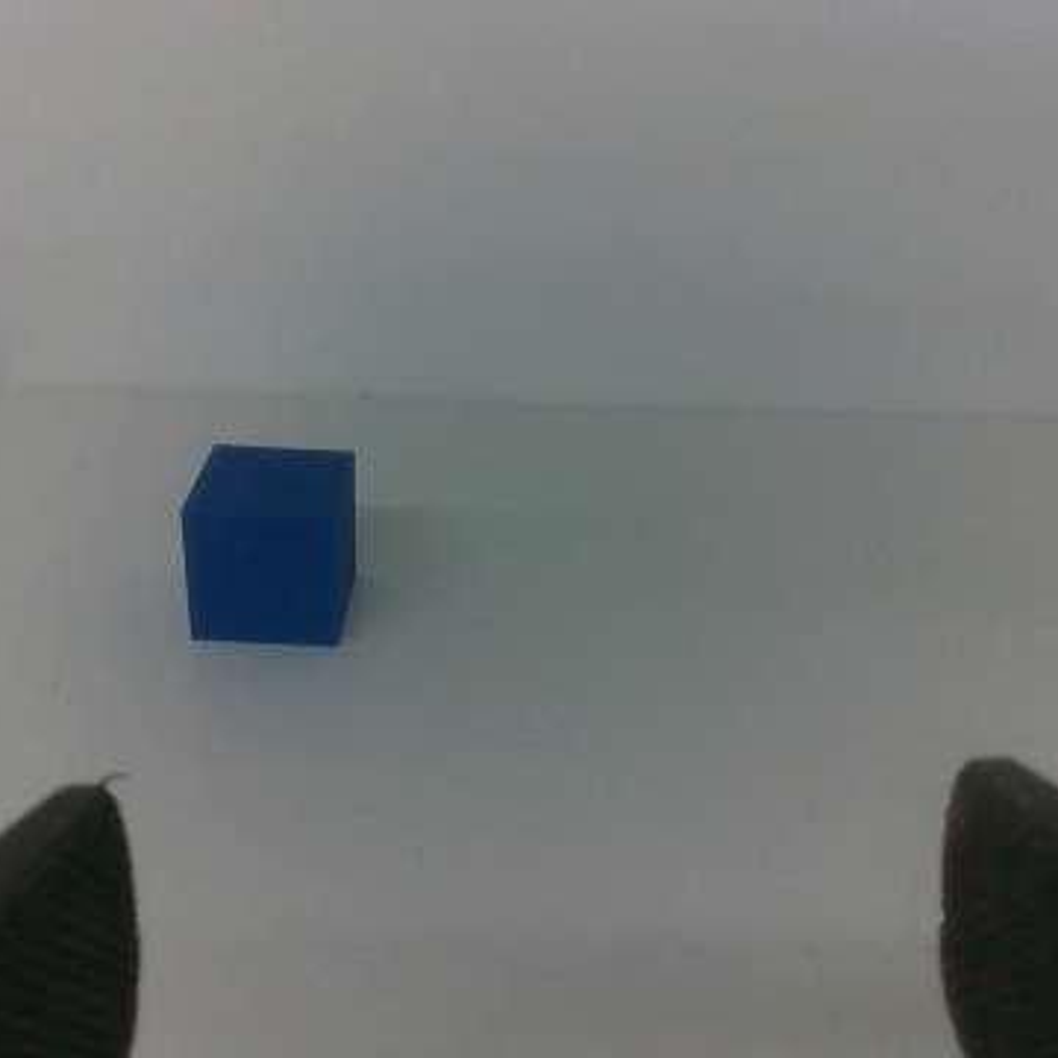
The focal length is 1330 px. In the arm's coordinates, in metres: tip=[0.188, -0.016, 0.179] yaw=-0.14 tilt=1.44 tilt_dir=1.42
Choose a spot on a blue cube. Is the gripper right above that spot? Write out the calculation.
Blue cube: at (265, 545)
Where the gripper would land: below the picture
Error right in the picture ≈ -0.068 m
Error up in the picture ≈ 0.290 m
Picture right, in the arm's axes = (cos(yaw), sin(yaw)) = (cos(-0.14), sin(-0.14)) = (0.990, -0.140)
Picture up, in the arm's axes = (-sin(yaw), cos(yaw)) = (0.140, 0.990)
Move = error right · picture right + error up · picture up = -0.068 · (0.990, -0.140) + 0.290 · (0.140, 0.990) = (-0.027, 0.297) m
Target = tip + move = (0.188, -0.016) + (-0.027, 0.297) = (0.161, 0.281) m
Length of the move = √((-0.027)² + 0.297²) = 0.298 m
Lined up (within 0.02 m)? 0.298 ≥ 0.02, so no
